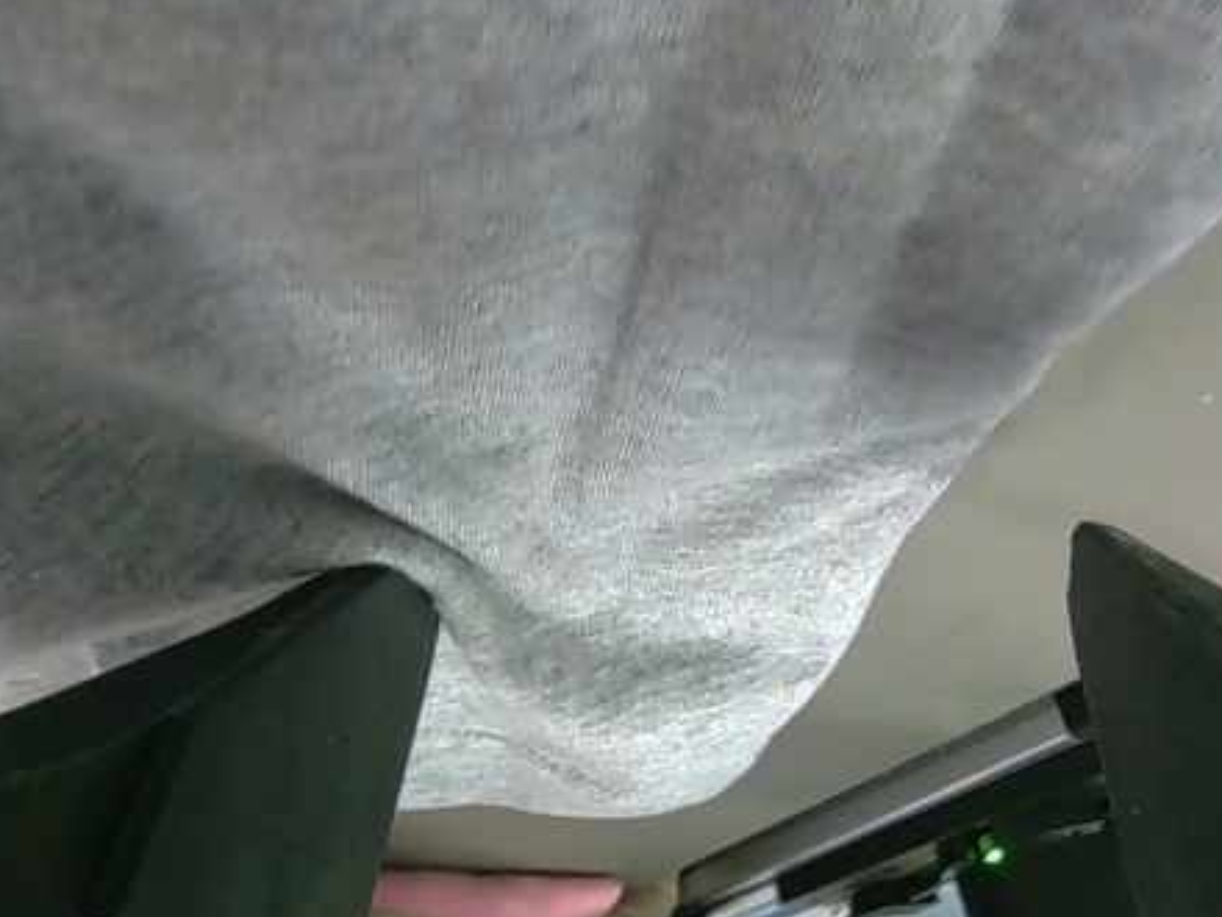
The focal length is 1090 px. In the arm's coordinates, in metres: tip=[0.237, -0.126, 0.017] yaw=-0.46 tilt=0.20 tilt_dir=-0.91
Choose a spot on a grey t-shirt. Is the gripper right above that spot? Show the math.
Grey t-shirt: pixel (545, 179)
Where the gripper would land: (748, 555)
Offset right in the picture ≈ -0.016 m
Offset up in the picture ≈ 0.069 m
Picture right, in the arm's axes = (cos(yaw), sin(yaw)) = (cos(-0.46), sin(-0.46)) = (0.896, -0.444)
Picture up, in the arm's axes = (-sin(yaw), cos(yaw)) = (0.444, 0.896)
Move = offset right × picture right + offset up × picture up = -0.016 × (0.896, -0.444) + 0.069 × (0.444, 0.896) = (0.016, 0.069) m
Goal = tip + move = (0.237, -0.126) + (0.016, 0.069) = (0.253, -0.057) m
Length of the move = √(0.016² + 0.069²) = 0.071 m
Lined up (within 0.02 m)? 0.071 ≥ 0.02, so no
